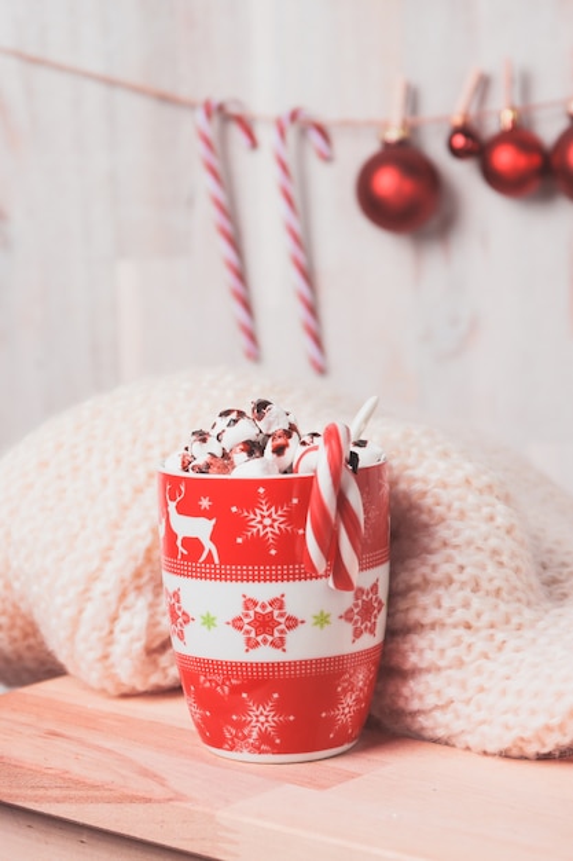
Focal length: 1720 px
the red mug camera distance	56.0 centimeters
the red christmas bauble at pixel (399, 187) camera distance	101.2 centimeters
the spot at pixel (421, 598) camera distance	58.8 centimeters
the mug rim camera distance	55.4 centimeters
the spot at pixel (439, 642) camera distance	58.2 centimeters
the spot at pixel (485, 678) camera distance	57.3 centimeters
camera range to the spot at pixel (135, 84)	113.9 centimeters
